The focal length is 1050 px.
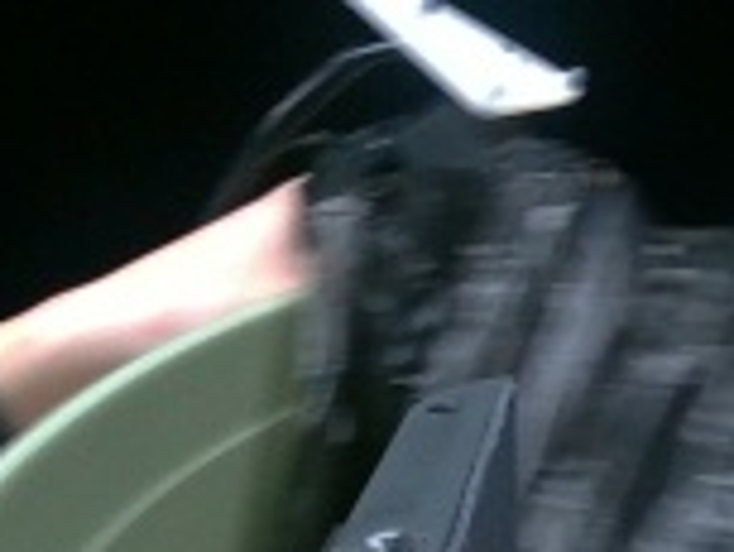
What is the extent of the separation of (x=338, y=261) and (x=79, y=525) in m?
0.085

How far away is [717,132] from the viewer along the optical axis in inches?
47.57

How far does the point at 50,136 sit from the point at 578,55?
1.777ft

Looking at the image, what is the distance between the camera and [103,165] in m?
1.144

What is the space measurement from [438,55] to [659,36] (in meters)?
0.886

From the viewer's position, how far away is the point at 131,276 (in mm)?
388

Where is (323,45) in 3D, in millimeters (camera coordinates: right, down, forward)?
(-37, -231, 1123)

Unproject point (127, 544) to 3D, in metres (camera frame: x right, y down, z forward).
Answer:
(-0.056, 0.065, 0.263)

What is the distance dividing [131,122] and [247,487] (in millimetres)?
892

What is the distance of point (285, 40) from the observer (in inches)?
43.87

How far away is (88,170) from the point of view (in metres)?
1.144

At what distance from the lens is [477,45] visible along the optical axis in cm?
35.9

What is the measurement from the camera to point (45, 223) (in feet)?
3.804

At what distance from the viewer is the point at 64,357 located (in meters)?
0.380

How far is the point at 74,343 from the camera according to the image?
0.380m

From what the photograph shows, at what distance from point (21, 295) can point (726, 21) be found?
2.674ft

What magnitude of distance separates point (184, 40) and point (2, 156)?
20.9 cm

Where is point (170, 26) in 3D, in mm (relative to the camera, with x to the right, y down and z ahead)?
(-179, -236, 1098)
